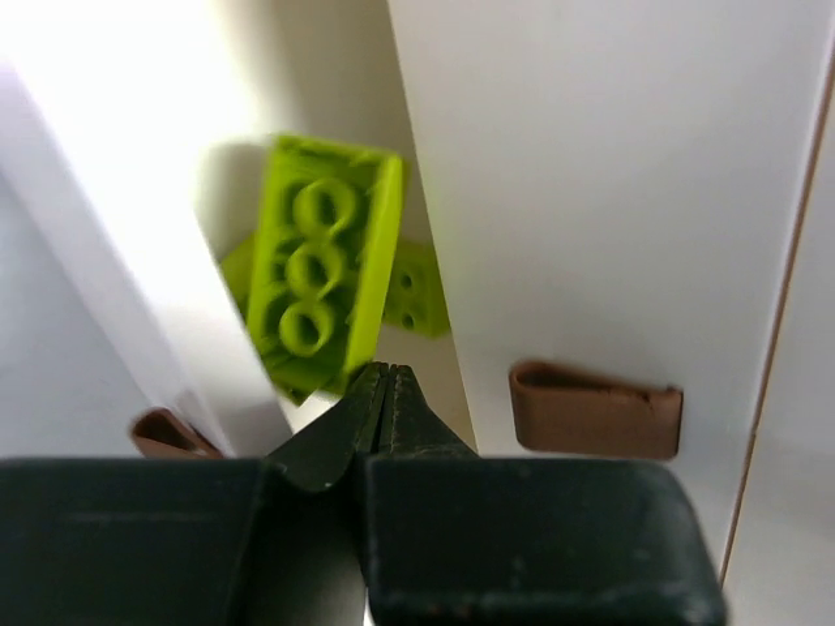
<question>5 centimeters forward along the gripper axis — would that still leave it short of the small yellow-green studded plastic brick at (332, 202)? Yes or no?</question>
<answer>No</answer>
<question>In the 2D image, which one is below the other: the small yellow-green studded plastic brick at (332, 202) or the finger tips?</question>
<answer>The finger tips</answer>
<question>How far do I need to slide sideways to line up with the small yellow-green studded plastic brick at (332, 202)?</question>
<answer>Left 0.015 meters</answer>
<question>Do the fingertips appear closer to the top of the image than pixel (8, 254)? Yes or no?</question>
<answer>No</answer>
